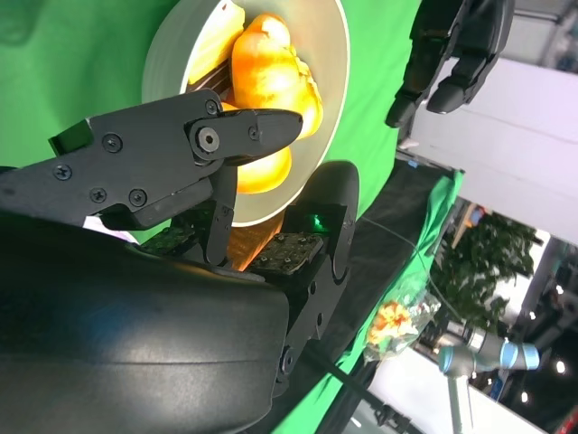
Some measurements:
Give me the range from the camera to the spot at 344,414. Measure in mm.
The depth is 1233 mm.
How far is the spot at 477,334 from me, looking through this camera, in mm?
It's about 1135 mm away.
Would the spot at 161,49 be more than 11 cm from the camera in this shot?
Yes.
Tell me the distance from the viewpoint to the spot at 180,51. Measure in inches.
The depth is 8.0 in.
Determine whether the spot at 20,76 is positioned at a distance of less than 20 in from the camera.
Yes.
